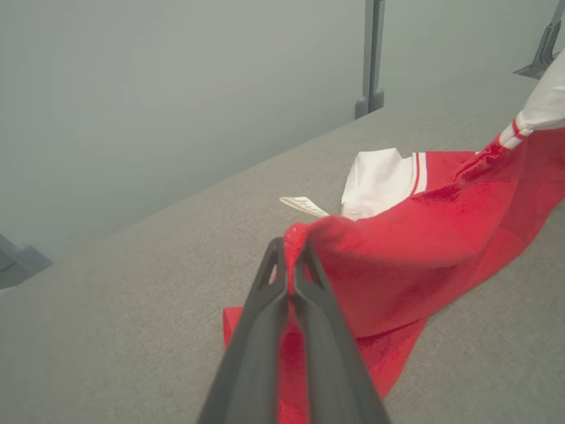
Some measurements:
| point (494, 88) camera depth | 0.533 metres |
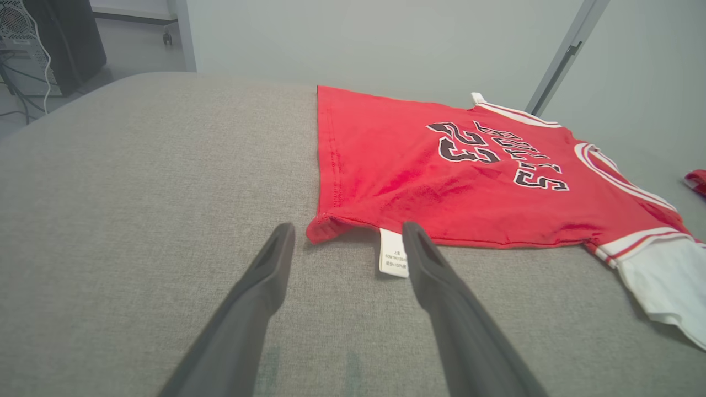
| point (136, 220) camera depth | 0.187 metres |
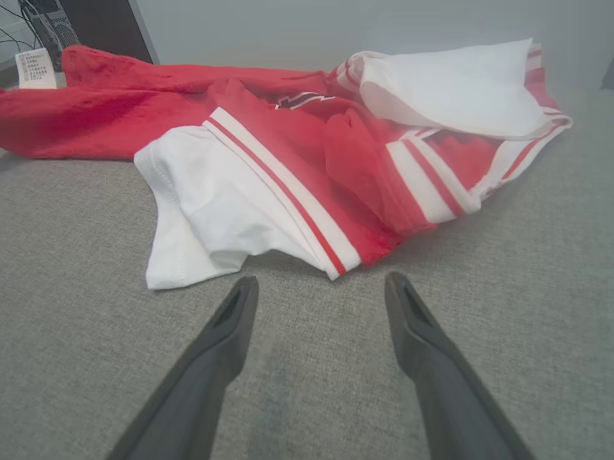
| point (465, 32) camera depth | 0.523 metres |
